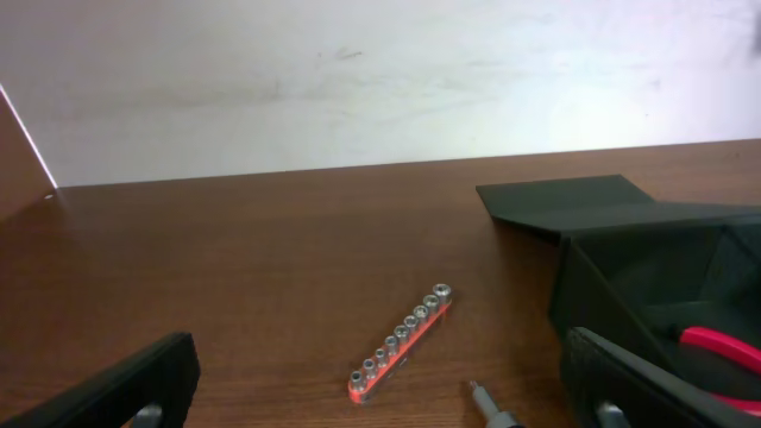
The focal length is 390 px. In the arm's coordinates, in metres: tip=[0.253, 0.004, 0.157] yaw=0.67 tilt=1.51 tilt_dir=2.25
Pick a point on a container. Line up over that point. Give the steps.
Container: pixel (607, 296)
Where the gripper would land: below the picture
Offset right in the picture ≈ 0.136 m
Offset up in the picture ≈ 0.117 m
Picture right, in the arm's axes = (cos(yaw), sin(yaw)) = (cos(0.67), sin(0.67)) = (0.784, 0.621)
Picture up, in the arm's axes = (-sin(yaw), cos(yaw)) = (-0.621, 0.784)
Move = offset right × picture right + offset up × picture up = 0.136 × (0.784, 0.621) + 0.117 × (-0.621, 0.784) = (0.034, 0.176) m
New position = tip + move = (0.253, 0.004) + (0.034, 0.176) = (0.287, 0.180) m
Distance to move = √(0.034² + 0.176²) = 0.179 m
Lined up already (within 0.02 m)? 0.179 ≥ 0.02, so no
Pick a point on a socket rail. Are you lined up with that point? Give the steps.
Socket rail: pixel (402, 340)
Where the gripper would land: below the picture
Offset right in the picture ≈ 0.006 m
Offset up in the picture ≈ 0.142 m
Picture right, in the arm's axes = (cos(yaw), sin(yaw)) = (cos(0.67), sin(0.67)) = (0.784, 0.621)
Picture up, in the arm's axes = (-sin(yaw), cos(yaw)) = (-0.621, 0.784)
Move = offset right × picture right + offset up × picture up = 0.006 × (0.784, 0.621) + 0.142 × (-0.621, 0.784) = (-0.083, 0.115) m
New position = tip + move = (0.253, 0.004) + (-0.083, 0.115) = (0.170, 0.119) m
Distance to move = √((-0.083)² + 0.115²) = 0.142 m
Lined up (within 0.02 m)? 0.142 ≥ 0.02, so no
